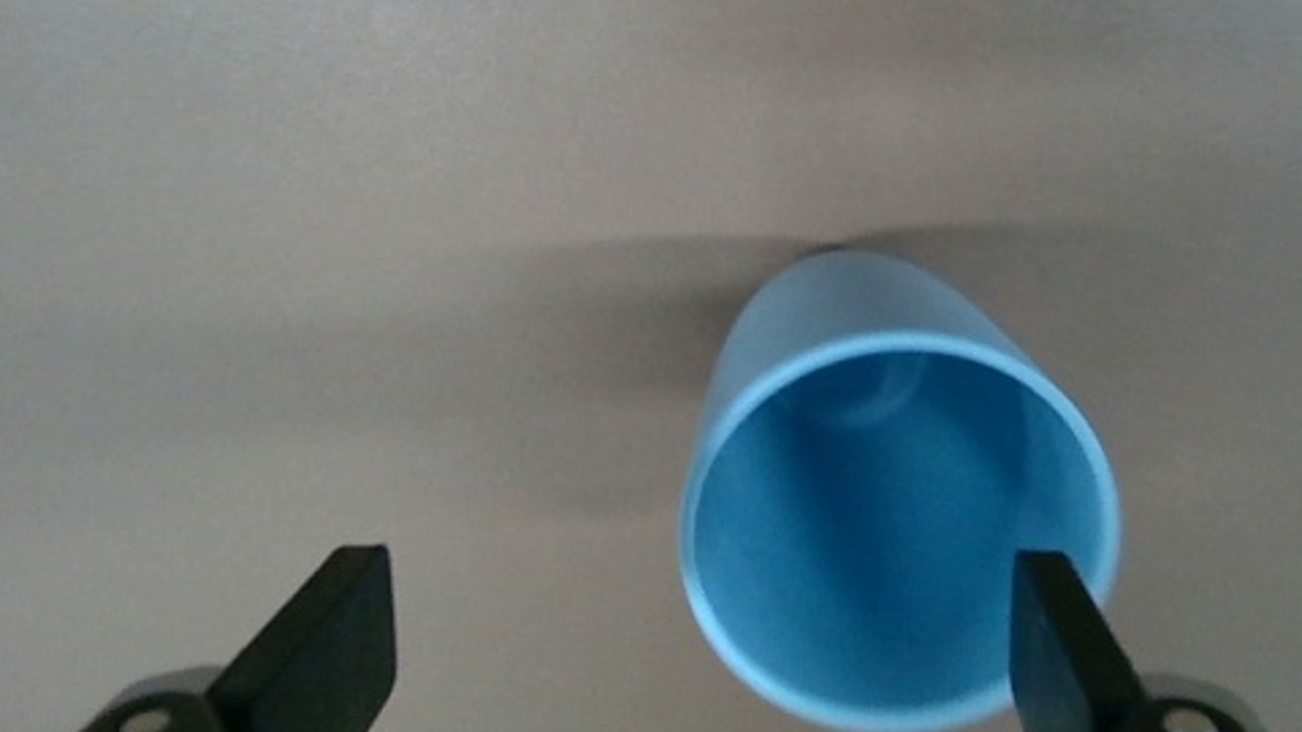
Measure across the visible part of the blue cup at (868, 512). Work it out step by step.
Actual size ≈ 7.2 cm
Edge pixels: (730, 665), (1018, 347)
Size in the image = sqrt((1018 - 730)^2 + (665 - 347)^2) = 429 px
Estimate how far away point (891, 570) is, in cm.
22.2
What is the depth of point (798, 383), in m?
0.280
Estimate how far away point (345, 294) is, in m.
0.271
